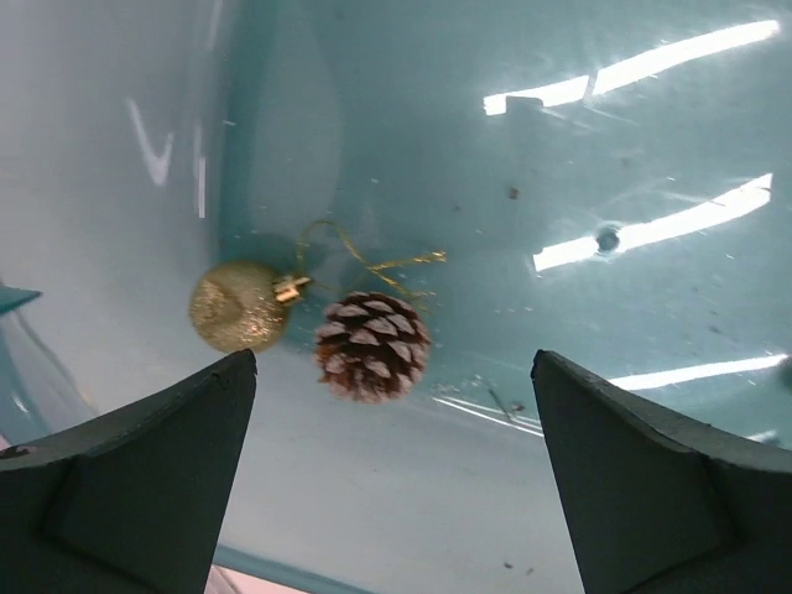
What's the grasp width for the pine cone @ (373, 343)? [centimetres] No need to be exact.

That'd be about 4 centimetres.

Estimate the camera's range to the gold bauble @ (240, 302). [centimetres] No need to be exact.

The gold bauble @ (240, 302) sits about 18 centimetres away.

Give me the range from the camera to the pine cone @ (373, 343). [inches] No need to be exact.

Estimated at 7 inches.

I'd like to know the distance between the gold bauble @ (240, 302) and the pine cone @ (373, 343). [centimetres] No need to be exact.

Just about 5 centimetres.

